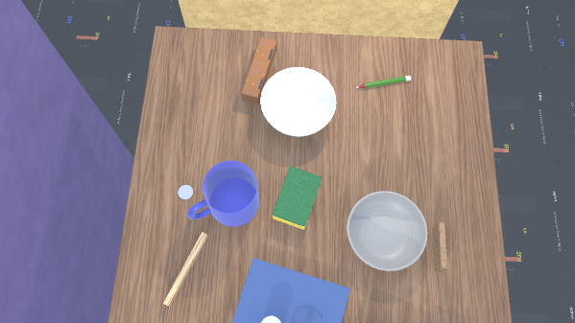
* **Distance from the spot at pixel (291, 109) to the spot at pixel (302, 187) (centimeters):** 15.1cm
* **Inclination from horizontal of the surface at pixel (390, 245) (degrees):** 0°
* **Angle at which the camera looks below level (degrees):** 71°
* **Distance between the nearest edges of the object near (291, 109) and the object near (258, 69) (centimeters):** 1.0cm
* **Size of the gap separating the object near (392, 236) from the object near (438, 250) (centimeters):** 1.7cm
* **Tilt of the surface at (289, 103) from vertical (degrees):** 87°
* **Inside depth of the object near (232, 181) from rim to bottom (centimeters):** 8.6cm
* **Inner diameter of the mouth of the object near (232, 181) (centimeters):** 8.0cm
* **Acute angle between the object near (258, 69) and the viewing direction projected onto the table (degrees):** 13°
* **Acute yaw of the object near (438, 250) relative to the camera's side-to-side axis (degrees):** 87°
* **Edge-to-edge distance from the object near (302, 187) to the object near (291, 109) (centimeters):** 5.0cm
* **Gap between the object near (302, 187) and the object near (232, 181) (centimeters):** 2.7cm
